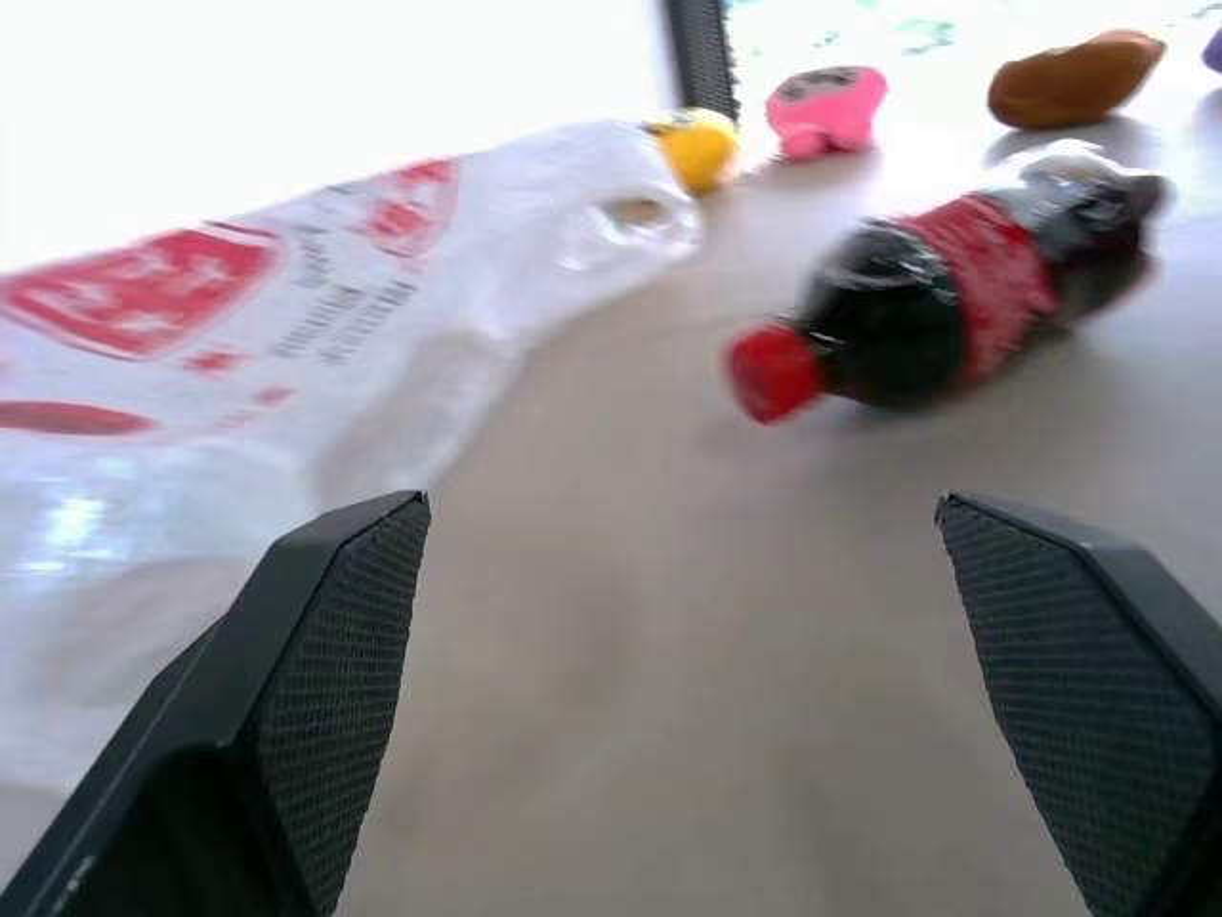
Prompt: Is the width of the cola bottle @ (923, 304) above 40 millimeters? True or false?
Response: True

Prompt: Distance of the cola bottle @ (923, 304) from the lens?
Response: From the viewpoint of this photo, the cola bottle @ (923, 304) is 0.228 meters away.

